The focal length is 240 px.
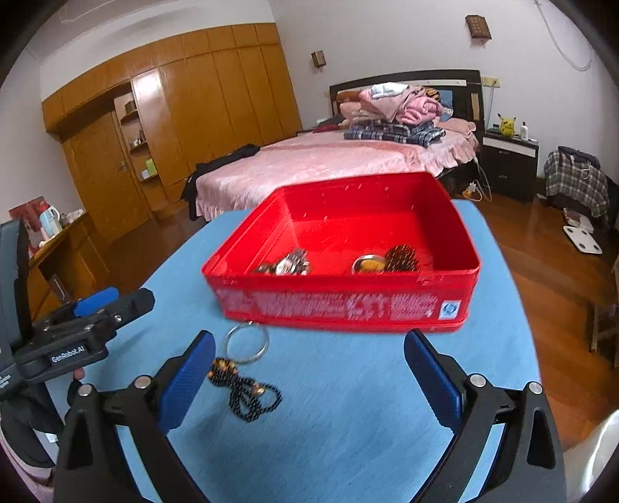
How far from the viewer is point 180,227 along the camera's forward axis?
7.446ft

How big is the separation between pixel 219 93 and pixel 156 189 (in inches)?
62.05

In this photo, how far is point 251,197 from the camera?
32.35 inches

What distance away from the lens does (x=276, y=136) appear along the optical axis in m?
3.233

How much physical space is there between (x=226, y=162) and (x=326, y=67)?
2.098 m

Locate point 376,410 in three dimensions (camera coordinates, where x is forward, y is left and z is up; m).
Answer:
(0.141, -0.048, -0.104)

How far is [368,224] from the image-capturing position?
34.8 cm

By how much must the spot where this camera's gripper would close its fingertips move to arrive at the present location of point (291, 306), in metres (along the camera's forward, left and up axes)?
(0.071, 0.016, 0.000)

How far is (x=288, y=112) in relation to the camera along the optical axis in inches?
124.69

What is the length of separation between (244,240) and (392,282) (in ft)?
0.648

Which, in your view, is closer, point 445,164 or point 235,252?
point 235,252

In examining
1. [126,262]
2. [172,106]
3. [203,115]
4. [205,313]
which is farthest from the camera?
[203,115]

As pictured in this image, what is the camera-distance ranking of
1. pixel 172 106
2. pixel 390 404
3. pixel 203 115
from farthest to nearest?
pixel 203 115 → pixel 172 106 → pixel 390 404

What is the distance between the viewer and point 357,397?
153mm

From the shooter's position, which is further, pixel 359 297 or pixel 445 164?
pixel 445 164

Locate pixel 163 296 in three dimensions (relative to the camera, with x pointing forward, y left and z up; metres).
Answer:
(0.319, 0.227, -0.051)

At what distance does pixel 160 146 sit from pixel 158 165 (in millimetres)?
256

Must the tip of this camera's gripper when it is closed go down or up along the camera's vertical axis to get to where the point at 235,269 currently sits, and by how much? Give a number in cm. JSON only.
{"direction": "up", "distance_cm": 3.0}

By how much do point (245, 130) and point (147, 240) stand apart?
6.533 ft

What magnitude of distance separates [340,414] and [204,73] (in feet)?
11.901

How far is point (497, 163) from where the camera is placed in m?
1.248

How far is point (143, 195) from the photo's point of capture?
2.690 m

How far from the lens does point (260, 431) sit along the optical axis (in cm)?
14.4

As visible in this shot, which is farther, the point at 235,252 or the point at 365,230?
the point at 365,230

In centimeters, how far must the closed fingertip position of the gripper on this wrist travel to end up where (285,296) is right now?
6.8

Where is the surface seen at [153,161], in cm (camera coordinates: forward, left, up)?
(233.4, 197.9, 130.6)

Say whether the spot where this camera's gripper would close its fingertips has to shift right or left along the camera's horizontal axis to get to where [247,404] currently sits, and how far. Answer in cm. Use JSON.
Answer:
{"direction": "left", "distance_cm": 5.1}
